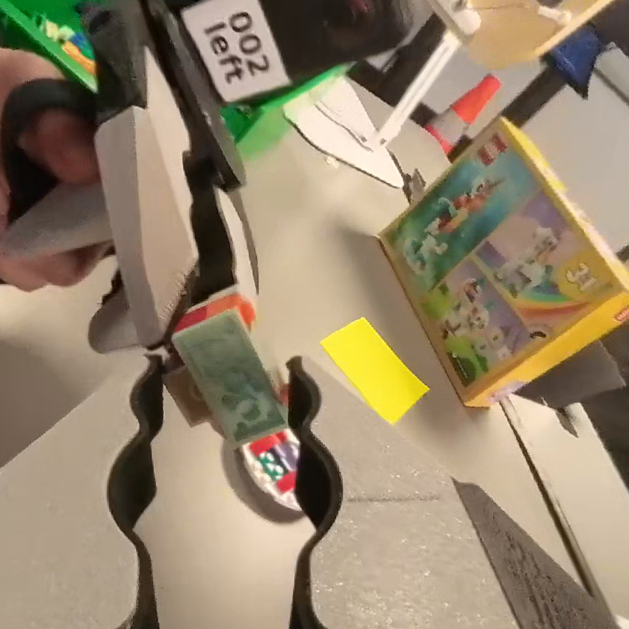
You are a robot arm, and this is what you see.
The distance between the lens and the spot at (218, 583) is 25.2 centimeters.
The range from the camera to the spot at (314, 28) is 24.3 centimeters.
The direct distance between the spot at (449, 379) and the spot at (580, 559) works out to 17.3 centimeters.
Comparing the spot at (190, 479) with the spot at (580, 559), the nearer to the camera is the spot at (190, 479).
